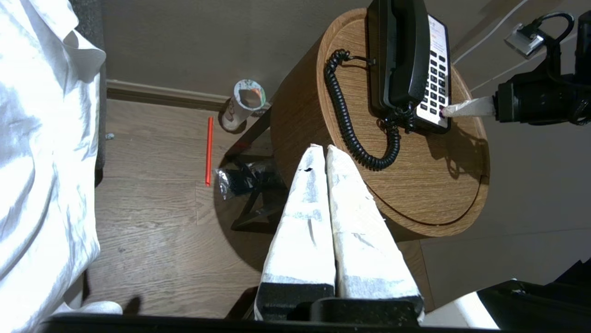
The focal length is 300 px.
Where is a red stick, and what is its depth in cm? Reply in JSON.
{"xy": [209, 150], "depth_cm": 93.0}
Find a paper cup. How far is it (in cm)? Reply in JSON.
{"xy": [245, 101], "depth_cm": 86.0}
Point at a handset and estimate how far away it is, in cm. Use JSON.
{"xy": [406, 51], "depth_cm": 43.2}
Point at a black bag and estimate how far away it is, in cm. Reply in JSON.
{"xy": [240, 178], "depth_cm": 94.0}
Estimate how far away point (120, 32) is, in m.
0.621
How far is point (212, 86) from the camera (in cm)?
87.4
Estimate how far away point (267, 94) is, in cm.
94.7
